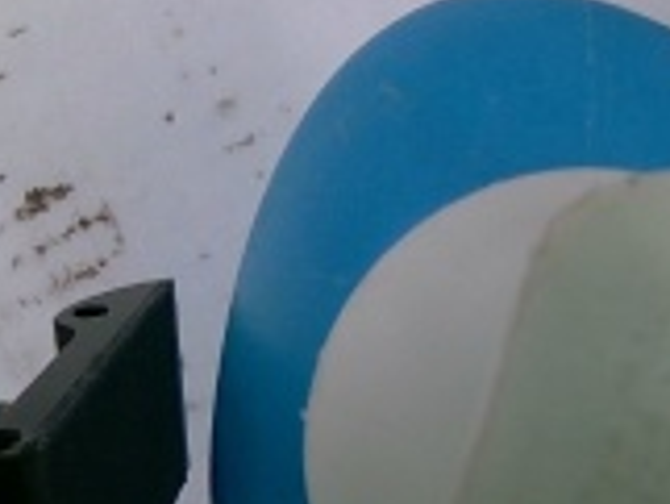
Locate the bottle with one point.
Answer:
(434,385)

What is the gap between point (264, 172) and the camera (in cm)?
24.3

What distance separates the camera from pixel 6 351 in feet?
0.808

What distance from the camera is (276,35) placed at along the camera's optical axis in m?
0.243

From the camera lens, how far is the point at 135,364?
3.84 inches

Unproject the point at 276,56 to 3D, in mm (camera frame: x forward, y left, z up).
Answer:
(243, 15, 51)

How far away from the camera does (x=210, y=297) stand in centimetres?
24.4

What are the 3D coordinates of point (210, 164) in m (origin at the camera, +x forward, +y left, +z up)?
(0.243, 0.032, 0.023)

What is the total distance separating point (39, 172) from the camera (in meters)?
0.246

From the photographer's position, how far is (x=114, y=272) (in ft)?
0.804

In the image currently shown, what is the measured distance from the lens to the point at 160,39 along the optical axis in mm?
244

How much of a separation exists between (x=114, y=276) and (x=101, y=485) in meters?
0.164

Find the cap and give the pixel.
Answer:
[580,447]

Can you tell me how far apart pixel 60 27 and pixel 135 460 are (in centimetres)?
17.7
